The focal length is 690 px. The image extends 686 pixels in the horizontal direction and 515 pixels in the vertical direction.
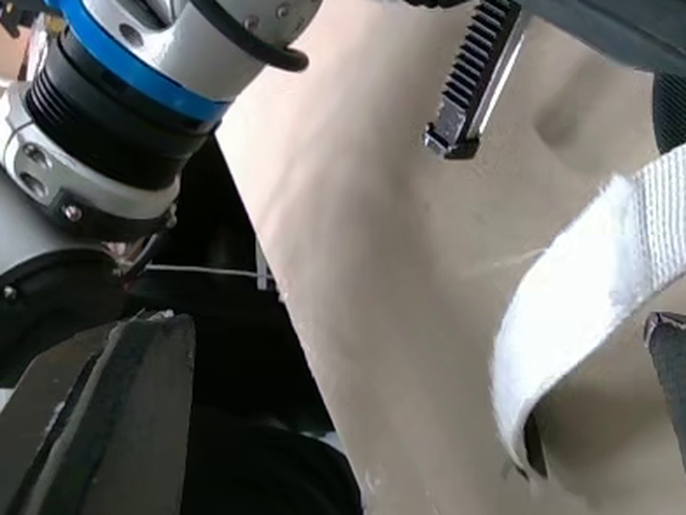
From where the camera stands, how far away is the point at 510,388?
0.150 m

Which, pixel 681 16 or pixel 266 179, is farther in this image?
pixel 266 179

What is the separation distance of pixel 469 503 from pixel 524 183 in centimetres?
8.3

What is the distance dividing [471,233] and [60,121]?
0.129m

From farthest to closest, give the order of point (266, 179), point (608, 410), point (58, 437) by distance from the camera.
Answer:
1. point (266, 179)
2. point (608, 410)
3. point (58, 437)

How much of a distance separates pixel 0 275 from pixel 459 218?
14.0 cm

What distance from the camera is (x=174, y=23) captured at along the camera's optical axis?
0.643 ft

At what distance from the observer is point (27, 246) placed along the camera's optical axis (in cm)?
21.7

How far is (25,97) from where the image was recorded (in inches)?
8.72

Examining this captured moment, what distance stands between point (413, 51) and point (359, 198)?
0.176ft

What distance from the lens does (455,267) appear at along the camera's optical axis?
0.196 m

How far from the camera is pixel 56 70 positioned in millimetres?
211

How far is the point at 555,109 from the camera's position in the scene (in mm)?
171

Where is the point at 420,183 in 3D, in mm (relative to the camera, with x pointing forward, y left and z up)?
(217, -25, 23)

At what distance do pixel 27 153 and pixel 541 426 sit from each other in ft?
0.559

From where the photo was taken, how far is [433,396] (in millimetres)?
195

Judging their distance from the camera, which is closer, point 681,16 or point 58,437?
point 58,437

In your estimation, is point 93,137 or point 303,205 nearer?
point 93,137

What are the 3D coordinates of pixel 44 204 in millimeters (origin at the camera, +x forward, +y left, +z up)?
(221, 95, 17)

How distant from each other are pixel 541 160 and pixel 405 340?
0.229 feet

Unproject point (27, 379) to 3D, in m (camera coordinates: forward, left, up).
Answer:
(0.075, 0.034, -0.013)

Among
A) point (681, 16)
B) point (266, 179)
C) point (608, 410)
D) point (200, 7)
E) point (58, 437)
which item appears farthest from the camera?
point (266, 179)

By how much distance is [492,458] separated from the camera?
0.558 feet
